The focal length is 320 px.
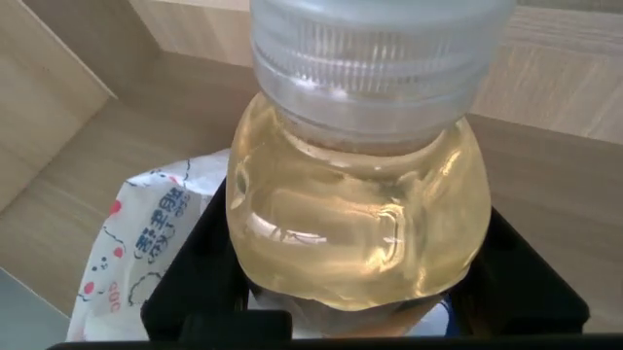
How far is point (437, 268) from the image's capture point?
72mm

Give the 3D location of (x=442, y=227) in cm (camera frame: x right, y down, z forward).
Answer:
(3.0, 1.3, 7.3)

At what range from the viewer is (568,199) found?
0.381 meters

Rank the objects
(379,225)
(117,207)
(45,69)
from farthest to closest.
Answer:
(45,69), (117,207), (379,225)

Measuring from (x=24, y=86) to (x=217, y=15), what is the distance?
32.6 centimetres

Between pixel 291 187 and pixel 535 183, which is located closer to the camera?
pixel 291 187

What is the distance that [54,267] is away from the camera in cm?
44.8

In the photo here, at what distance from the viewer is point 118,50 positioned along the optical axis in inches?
23.30

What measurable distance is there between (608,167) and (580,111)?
0.258 ft

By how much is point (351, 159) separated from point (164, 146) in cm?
53.3

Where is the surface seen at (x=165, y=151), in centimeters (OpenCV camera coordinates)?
(-24.3, -3.7, 53.1)

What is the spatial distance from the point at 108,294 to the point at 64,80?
0.419 m

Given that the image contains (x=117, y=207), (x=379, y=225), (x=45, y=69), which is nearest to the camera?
(x=379, y=225)

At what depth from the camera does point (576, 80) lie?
0.367 meters

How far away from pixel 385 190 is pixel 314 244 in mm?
20

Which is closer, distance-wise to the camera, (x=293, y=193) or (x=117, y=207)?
(x=293, y=193)

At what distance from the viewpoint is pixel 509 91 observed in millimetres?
414

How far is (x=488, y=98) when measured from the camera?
1.423 feet

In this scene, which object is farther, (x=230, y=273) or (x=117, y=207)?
(x=117, y=207)

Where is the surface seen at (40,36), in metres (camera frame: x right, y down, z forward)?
(-0.429, -0.216, 0.499)

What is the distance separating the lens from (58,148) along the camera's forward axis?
570mm

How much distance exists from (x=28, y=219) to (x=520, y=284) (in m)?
0.663

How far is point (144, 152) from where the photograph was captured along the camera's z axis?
21.17 inches
